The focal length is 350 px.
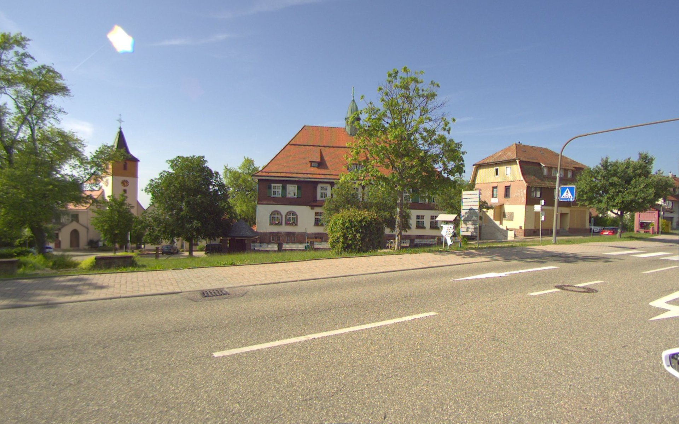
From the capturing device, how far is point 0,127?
25.6 m

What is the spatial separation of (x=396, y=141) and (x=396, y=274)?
613cm

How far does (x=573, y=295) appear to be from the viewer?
6542mm

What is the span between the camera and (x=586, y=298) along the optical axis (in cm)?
638

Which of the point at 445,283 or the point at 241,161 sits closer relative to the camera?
the point at 445,283

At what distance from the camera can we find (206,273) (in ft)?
26.2

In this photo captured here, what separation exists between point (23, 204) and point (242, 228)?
18808 millimetres

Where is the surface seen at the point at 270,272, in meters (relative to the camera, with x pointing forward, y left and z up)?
(8.58, 1.76, -1.36)

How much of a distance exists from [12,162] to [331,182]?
107 feet

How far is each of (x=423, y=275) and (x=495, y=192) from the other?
2021 inches

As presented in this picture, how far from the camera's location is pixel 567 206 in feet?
177

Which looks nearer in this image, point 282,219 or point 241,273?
point 241,273

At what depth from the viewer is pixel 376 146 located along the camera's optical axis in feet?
43.3

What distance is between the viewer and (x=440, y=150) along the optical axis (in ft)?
41.1

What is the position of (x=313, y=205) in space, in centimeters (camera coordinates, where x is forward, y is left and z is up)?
(4865, 401, 120)

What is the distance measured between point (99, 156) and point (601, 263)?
37109 millimetres

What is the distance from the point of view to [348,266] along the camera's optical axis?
9.58 m

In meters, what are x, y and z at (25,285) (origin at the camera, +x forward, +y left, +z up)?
(6.50, 5.91, -1.27)

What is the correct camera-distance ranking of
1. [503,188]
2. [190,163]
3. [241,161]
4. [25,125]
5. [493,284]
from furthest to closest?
1. [241,161]
2. [503,188]
3. [190,163]
4. [25,125]
5. [493,284]

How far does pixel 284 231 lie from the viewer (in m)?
48.2

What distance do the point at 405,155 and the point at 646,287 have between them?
23.3ft

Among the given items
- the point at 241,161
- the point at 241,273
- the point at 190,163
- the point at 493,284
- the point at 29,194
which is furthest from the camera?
the point at 241,161

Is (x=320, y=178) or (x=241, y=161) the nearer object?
(x=320, y=178)
